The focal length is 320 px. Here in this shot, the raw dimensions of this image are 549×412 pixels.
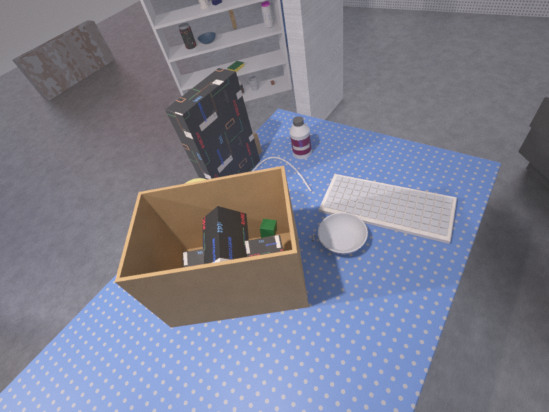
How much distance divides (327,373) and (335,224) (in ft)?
1.067

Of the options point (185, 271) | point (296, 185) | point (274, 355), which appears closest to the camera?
point (185, 271)

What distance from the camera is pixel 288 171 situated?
36.37 inches

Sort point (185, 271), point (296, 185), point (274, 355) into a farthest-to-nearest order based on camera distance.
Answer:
point (296, 185), point (274, 355), point (185, 271)

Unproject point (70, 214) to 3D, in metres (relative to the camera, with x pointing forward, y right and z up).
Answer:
(2.011, -1.296, -0.054)

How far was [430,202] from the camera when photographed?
0.752m

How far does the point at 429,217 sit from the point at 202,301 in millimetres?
531

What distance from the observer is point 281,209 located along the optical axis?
0.714 meters

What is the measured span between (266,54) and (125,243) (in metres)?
2.261

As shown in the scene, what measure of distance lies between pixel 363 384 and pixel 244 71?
223.2cm

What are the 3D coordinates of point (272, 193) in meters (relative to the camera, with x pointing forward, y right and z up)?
(0.671, -0.005, 0.025)

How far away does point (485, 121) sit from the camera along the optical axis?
75.27 inches

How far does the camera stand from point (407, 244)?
713 mm

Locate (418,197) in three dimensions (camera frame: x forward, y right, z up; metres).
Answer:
(0.771, 0.350, 0.021)

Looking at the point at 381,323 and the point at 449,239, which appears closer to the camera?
the point at 381,323

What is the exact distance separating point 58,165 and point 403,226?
255.8cm

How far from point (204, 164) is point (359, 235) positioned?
41.0 centimetres

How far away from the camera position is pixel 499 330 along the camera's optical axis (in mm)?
1197

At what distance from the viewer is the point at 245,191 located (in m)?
0.660

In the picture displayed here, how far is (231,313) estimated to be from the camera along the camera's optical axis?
0.650m

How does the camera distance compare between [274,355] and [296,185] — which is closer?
[274,355]

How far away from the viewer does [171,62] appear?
7.397ft

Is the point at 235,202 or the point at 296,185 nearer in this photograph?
the point at 235,202
